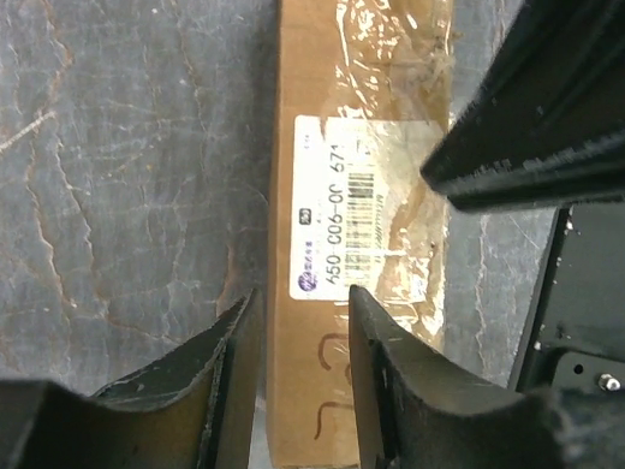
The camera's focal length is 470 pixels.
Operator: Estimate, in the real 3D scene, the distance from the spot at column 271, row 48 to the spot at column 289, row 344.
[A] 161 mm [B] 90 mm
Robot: [A] 161 mm
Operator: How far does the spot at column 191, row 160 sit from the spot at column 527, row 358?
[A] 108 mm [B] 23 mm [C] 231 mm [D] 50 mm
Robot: [C] 231 mm
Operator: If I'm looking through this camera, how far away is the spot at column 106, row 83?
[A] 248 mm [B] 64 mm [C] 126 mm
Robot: [A] 248 mm
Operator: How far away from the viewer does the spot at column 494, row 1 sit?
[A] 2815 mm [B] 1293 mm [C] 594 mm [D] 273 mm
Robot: [D] 273 mm
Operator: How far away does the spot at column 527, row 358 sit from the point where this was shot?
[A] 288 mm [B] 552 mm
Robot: [A] 288 mm
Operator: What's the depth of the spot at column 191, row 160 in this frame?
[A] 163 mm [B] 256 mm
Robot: [B] 256 mm
